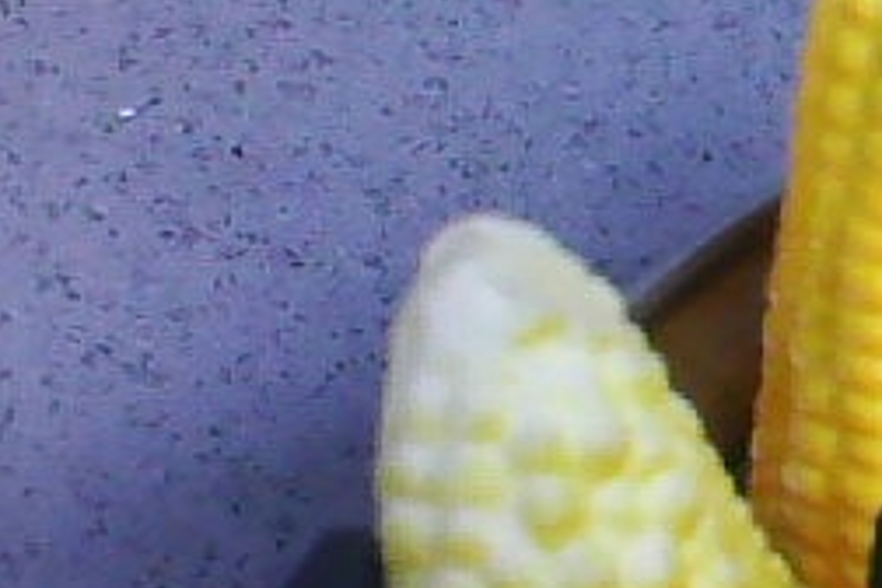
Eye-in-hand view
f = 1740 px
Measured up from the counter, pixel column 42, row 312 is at 0 mm.
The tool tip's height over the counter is 160 mm.
